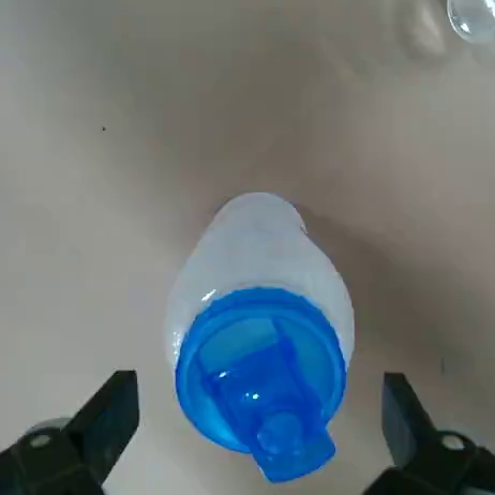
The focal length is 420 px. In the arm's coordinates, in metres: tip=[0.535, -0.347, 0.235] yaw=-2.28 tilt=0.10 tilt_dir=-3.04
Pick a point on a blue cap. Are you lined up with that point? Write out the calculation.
Blue cap: at (259, 371)
Where the gripper would land: (262, 378)
Gap right in the image ≈ -0.001 m
Gap up in the image ≈ 0.011 m
Image right, in the arm's axes = (cos(yaw), sin(yaw)) = (cos(-2.28), sin(-2.28)) = (-0.651, -0.759)
Image up, in the arm's axes = (-sin(yaw), cos(yaw)) = (0.759, -0.651)
Move = gap right · image right + gap up · image up = -0.001 · (-0.651, -0.759) + 0.011 · (0.759, -0.651) = (0.009, -0.006) m
Goal = tip + move = (0.535, -0.347) + (0.009, -0.006) = (0.544, -0.353) m
Length of the move = √(0.009² + (-0.006)²) = 0.011 m
Lined up (within 0.02 m)? 0.011 < 0.02, so yes
